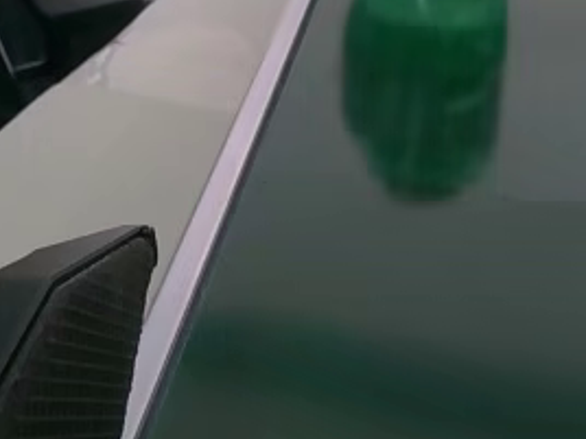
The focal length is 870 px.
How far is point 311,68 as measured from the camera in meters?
0.182

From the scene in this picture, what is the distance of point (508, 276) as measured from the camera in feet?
0.430

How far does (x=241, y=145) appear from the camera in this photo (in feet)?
0.521

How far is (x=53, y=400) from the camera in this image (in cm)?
7.4

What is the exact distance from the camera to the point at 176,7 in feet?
1.270

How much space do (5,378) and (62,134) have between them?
252 mm

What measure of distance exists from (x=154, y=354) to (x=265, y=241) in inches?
1.10

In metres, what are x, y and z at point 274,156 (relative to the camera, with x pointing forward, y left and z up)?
(0.157, 0.003, 0.012)

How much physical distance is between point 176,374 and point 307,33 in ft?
0.335

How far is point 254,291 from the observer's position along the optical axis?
129 millimetres

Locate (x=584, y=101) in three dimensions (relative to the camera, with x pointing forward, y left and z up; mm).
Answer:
(172, -60, 24)

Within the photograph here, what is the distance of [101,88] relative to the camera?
33.5 cm

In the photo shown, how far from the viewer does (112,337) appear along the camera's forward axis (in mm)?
91

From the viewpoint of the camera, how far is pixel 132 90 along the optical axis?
330 millimetres

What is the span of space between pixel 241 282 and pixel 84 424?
0.052 m

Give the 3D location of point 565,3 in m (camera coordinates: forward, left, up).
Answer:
(0.209, -0.068, 0.054)
